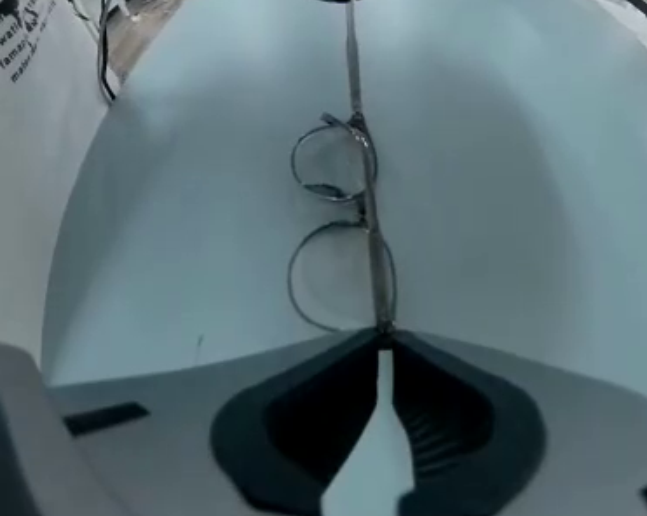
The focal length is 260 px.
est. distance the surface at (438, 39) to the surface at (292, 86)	15.9 cm.
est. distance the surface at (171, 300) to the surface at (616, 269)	28.4 cm.
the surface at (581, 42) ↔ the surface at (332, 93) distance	35.7 cm.
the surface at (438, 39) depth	18.8 cm.
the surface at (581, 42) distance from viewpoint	16.1 cm.
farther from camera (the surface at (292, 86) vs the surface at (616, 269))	The surface at (292, 86).
